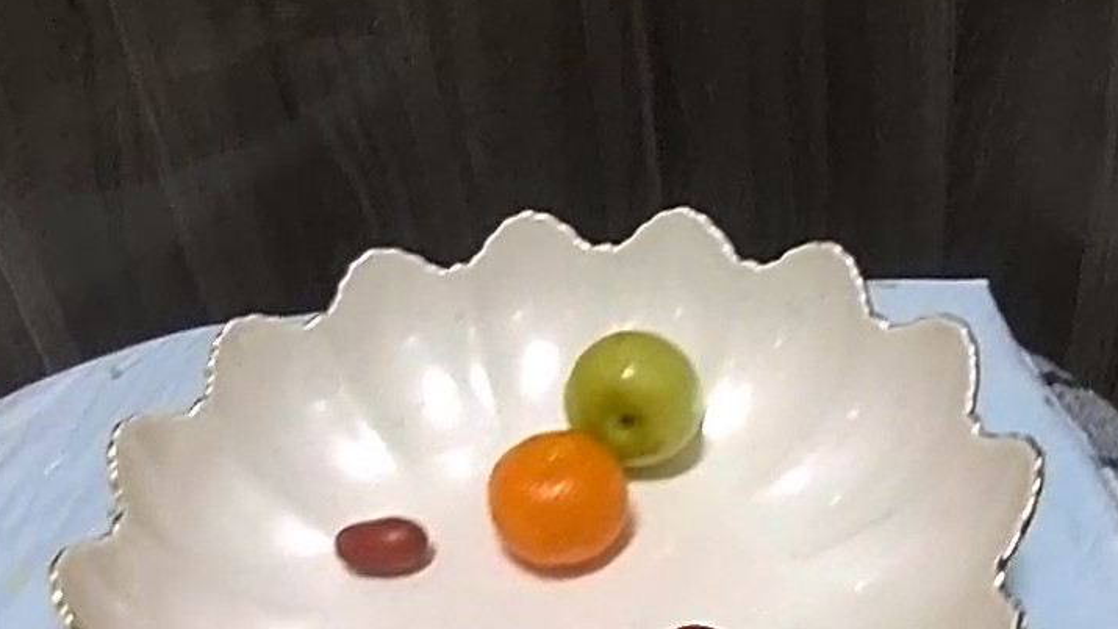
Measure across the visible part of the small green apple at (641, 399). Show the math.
Actual size ~ 4.7 cm
Endpoints: (582, 355), (693, 437)
Apparent size = sqrt((693 - 582)**2 + (437 - 355)**2) = 138 px
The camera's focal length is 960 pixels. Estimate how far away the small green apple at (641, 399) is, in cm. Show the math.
Distance = focal length * actual size / apparent size = 960 * 4.7 / 138 = 32.7 cm
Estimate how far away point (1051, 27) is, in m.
0.364
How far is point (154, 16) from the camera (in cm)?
43.2
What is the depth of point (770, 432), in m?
0.339
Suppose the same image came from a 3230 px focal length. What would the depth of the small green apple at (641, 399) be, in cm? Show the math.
Distance = focal length * actual size / apparent size = 3230 * 4.7 / 138 = 110.0 cm
